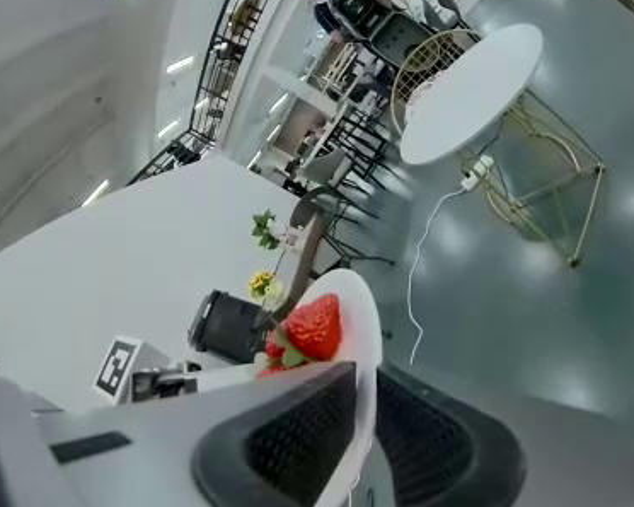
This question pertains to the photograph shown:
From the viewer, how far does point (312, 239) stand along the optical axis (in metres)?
1.500

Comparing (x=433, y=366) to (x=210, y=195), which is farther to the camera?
(x=210, y=195)

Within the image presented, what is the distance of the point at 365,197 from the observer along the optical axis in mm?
2975

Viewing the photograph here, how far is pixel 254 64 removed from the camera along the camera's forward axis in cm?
454.6

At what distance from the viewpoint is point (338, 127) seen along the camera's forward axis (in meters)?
2.970

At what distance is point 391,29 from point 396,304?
1854mm

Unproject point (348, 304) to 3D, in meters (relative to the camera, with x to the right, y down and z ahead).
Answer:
(0.017, 0.028, 0.138)

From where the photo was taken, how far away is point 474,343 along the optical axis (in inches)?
34.98

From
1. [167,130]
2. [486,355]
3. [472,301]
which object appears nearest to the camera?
[486,355]

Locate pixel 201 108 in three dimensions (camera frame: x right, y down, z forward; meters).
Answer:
(-2.933, -3.468, 5.764)

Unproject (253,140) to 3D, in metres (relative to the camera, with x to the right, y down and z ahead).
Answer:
(-1.644, -2.744, 6.137)

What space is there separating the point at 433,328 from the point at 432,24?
228.3 centimetres

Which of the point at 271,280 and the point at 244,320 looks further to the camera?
the point at 244,320

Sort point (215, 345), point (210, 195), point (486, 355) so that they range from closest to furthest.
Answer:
point (486, 355) → point (215, 345) → point (210, 195)

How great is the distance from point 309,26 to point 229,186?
11.078ft

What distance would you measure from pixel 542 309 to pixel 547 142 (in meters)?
0.838

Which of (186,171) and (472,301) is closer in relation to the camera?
(472,301)

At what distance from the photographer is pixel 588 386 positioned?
0.435 meters

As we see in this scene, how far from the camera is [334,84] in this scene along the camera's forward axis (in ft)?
15.167

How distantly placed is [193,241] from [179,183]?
1036 millimetres

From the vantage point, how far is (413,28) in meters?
1.317

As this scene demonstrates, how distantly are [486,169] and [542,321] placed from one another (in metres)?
0.917

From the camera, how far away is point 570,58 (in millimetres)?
846
